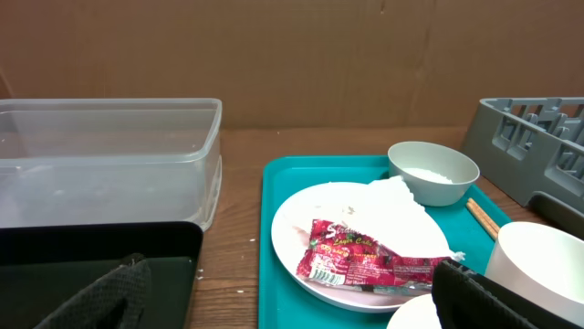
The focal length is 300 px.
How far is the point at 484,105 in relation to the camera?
471mm

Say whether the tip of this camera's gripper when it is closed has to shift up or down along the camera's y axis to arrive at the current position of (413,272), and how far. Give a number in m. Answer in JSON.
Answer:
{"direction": "down", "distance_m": 0.057}

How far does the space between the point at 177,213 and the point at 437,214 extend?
317mm

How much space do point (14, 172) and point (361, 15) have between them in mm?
530

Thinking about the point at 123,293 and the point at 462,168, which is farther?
the point at 462,168

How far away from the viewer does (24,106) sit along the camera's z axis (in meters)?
0.397

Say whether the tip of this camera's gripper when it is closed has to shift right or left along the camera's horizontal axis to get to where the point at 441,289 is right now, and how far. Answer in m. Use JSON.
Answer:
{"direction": "right", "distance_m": 0.047}

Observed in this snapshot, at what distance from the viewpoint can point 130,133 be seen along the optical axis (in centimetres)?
42.9

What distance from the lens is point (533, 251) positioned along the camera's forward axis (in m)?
0.222

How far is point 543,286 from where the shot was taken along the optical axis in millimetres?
184

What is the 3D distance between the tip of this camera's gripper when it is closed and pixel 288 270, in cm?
18.7

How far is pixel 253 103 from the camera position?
58.6 cm

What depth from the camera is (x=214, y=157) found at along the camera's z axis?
1.191ft

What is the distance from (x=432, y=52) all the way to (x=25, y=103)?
0.669m

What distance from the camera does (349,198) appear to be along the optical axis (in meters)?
0.380

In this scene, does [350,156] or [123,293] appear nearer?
[123,293]

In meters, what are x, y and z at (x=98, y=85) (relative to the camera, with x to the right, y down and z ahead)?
(-0.358, -0.147, 0.540)

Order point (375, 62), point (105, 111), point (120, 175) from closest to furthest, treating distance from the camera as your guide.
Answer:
1. point (120, 175)
2. point (105, 111)
3. point (375, 62)

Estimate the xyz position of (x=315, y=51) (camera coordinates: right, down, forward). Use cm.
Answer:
(4.1, -21.0, 54.6)

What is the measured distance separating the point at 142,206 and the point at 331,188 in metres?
0.223

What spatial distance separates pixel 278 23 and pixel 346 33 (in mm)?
123

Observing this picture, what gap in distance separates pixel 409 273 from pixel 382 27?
450 mm

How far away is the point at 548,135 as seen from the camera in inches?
14.55

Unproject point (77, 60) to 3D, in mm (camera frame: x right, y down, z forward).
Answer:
(-379, -184, 515)

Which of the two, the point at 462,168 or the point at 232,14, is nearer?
the point at 462,168

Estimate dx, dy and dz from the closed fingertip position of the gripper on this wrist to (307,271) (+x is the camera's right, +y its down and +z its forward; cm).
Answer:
(1.4, 6.4, 17.8)

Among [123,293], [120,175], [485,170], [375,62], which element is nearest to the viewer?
[123,293]
